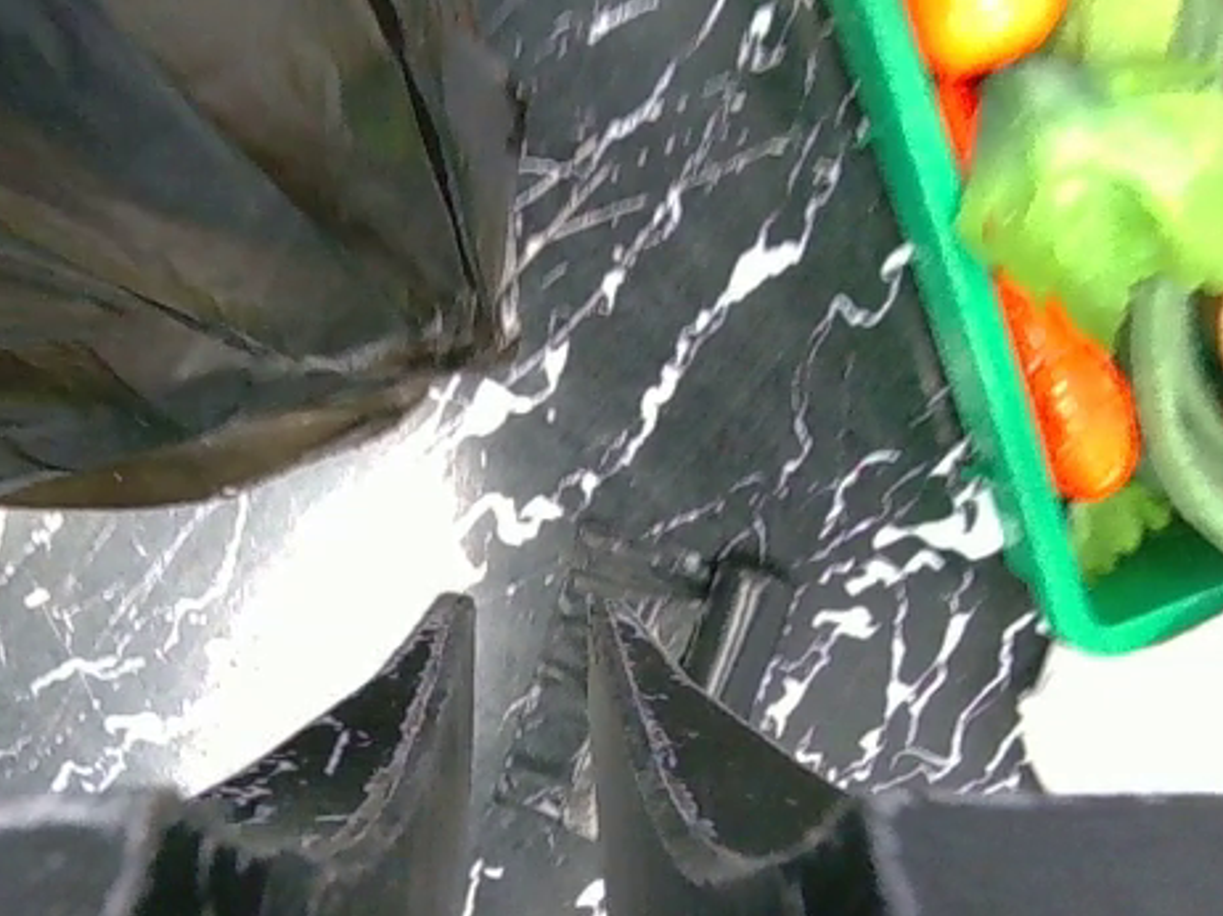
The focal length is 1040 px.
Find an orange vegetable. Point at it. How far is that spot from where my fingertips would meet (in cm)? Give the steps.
Where the fingertips would meet: at (535, 623), depth ≈ 14.9 cm
Orange vegetable: at (1081, 395), depth ≈ 33.1 cm
Ahead = object depth − fingertip depth = 33.1 − 14.9 = 18.2 cm
Right of the fingertips ≈ 17.3 cm
Down from the fingertips ≈ -4.9 cm
Total distance = √(ahead² + right² + down²) = √(18.2² + 17.3² + (-4.9)²) = 25.6 cm
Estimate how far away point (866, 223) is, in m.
0.374
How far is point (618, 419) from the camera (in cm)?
38.1
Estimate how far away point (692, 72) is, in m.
0.365
